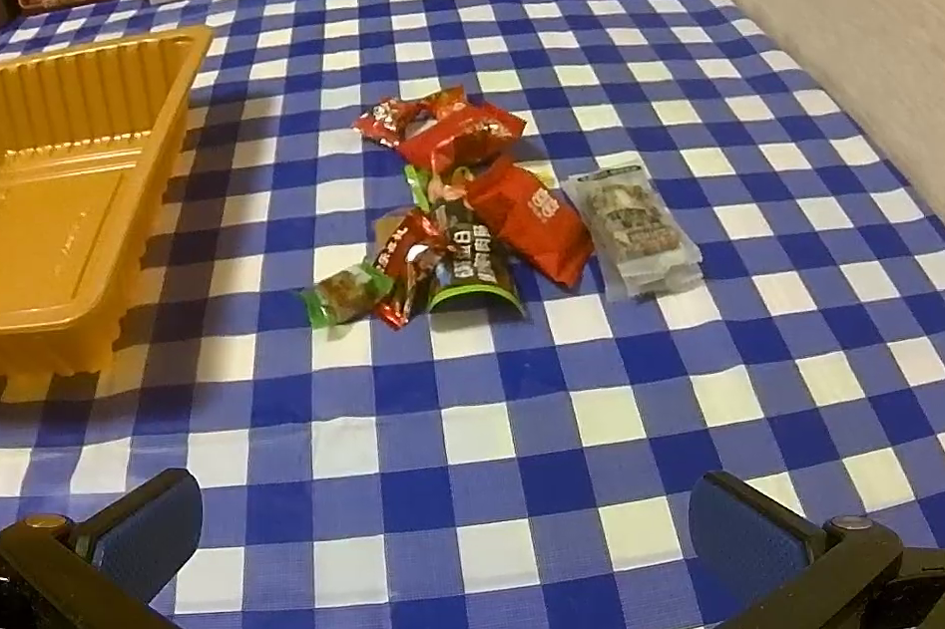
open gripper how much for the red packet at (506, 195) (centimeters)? It's about 3.5 cm across.
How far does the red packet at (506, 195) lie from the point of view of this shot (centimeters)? It's roughly 35.8 cm from the lens.
